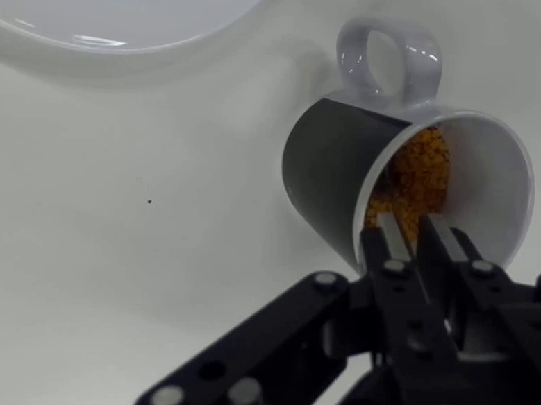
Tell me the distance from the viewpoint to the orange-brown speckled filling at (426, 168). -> About 0.234 metres
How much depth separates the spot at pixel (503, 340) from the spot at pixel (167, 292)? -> About 0.184 metres
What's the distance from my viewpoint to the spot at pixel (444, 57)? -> About 0.282 metres
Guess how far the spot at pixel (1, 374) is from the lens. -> About 0.264 metres
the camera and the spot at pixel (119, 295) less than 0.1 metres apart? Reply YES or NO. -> NO
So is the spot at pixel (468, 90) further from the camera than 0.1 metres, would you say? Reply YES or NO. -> YES
